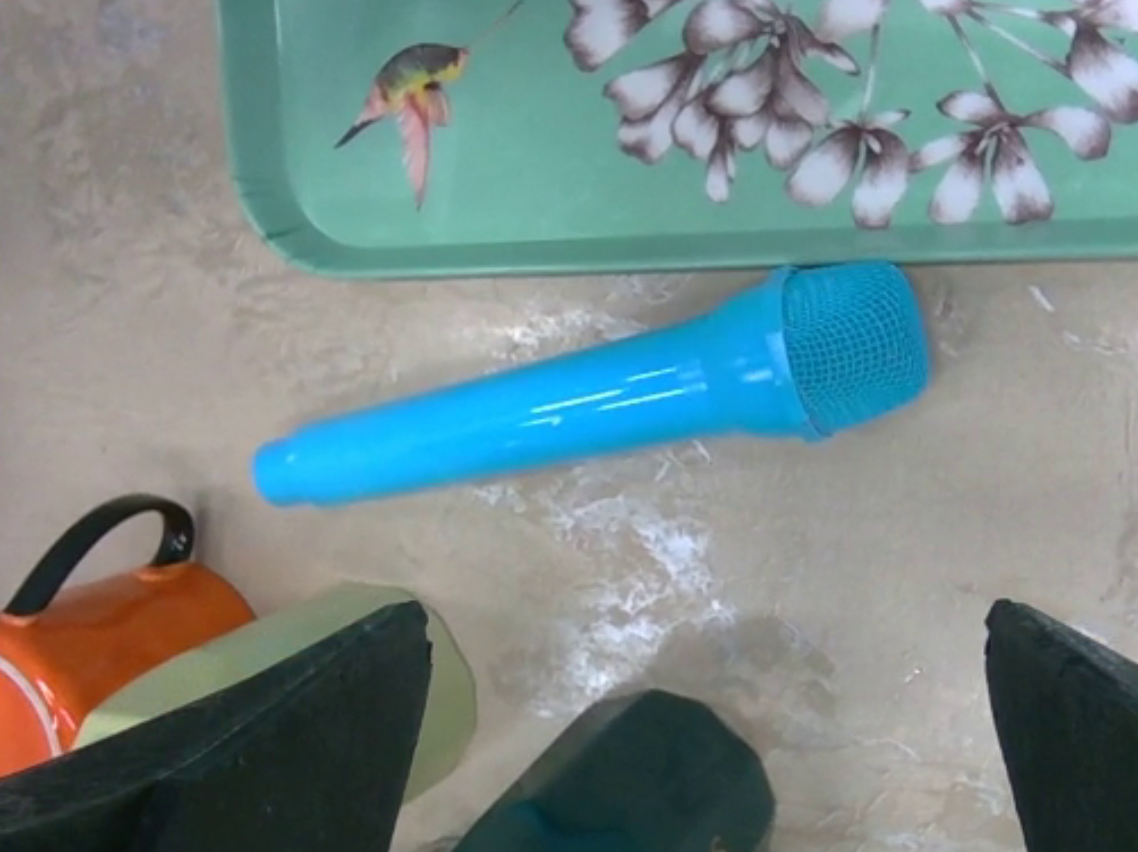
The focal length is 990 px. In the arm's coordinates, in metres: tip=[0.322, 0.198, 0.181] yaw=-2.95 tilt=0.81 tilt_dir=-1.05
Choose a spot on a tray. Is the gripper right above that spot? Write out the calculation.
Tray: at (787, 105)
Spot straight below the gripper: (880, 559)
Offset right in the image ≈ -0.025 m
Offset up in the image ≈ 0.136 m
Image right, in the arm's axes = (cos(yaw), sin(yaw)) = (cos(-2.95), sin(-2.95)) = (-0.982, -0.190)
Image up, in the arm's axes = (-sin(yaw), cos(yaw)) = (0.190, -0.982)
Move = offset right · image right + offset up · image up = -0.025 · (-0.982, -0.190) + 0.136 · (0.190, -0.982) = (0.050, -0.129) m
New position = tip + move = (0.322, 0.198) + (0.050, -0.129) = (0.372, 0.069) m
Length of the move = √(0.050² + (-0.129)²) = 0.138 m
Lined up (within 0.02 m)? 0.138 ≥ 0.02, so no
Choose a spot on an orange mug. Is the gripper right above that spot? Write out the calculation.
Orange mug: at (32, 662)
Spot straight below the gripper: (880, 559)
Offset right in the image ≈ -0.259 m
Offset up in the image ≈ -0.033 m
Image right, in the arm's axes = (cos(yaw), sin(yaw)) = (cos(-2.95), sin(-2.95)) = (-0.982, -0.190)
Image up, in the arm's axes = (-sin(yaw), cos(yaw)) = (0.190, -0.982)
Move = offset right · image right + offset up · image up = -0.259 · (-0.982, -0.190) + (-0.033) · (0.190, -0.982) = (0.248, 0.082) m
New position = tip + move = (0.322, 0.198) + (0.248, 0.082) = (0.570, 0.280) m
Length of the move = √(0.248² + 0.082²) = 0.261 m
Lined up (within 0.02 m)? 0.261 ≥ 0.02, so no
